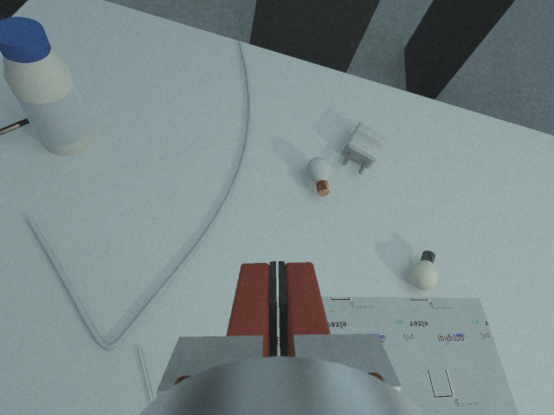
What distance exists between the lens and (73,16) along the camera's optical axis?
396 millimetres

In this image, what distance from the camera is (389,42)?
224.6cm

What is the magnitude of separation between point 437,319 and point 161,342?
9.32 inches

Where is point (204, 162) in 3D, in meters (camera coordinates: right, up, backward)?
(-0.071, 0.045, -0.337)

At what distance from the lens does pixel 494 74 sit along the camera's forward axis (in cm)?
233.2

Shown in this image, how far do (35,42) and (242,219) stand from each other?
0.645 feet

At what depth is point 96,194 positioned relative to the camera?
29.7 centimetres

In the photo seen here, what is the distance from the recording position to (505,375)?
297mm

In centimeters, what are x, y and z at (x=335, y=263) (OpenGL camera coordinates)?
(5.4, -5.1, -31.4)

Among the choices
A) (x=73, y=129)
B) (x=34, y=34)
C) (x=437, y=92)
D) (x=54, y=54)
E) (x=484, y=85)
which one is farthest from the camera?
(x=484, y=85)

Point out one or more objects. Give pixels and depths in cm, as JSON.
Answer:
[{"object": "charger", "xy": [363, 146], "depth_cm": 36.6}, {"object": "bulb", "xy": [319, 174], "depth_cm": 33.4}, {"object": "bottle", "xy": [43, 87], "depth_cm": 24.5}]

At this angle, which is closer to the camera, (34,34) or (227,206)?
(34,34)

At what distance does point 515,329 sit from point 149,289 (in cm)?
33.2

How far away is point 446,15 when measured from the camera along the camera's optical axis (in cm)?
176.0

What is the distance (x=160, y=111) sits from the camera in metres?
0.356

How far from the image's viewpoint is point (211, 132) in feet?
1.172

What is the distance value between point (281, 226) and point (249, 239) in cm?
3.4

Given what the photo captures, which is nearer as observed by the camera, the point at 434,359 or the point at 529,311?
the point at 434,359
